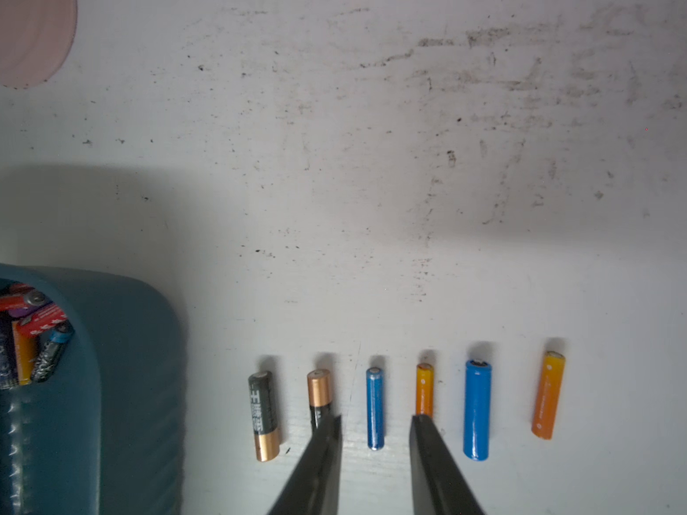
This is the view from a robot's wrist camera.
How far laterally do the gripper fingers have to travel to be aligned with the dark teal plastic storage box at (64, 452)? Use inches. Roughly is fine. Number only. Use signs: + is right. -9
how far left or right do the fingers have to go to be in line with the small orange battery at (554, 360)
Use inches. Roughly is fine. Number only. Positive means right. 4
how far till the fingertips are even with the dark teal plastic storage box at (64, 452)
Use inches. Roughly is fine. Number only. 3
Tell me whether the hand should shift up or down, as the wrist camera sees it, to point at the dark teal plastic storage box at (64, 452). down
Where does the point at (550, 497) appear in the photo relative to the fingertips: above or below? below
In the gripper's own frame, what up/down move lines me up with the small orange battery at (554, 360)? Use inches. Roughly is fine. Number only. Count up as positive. -1
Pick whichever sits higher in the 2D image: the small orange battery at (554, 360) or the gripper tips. the small orange battery at (554, 360)
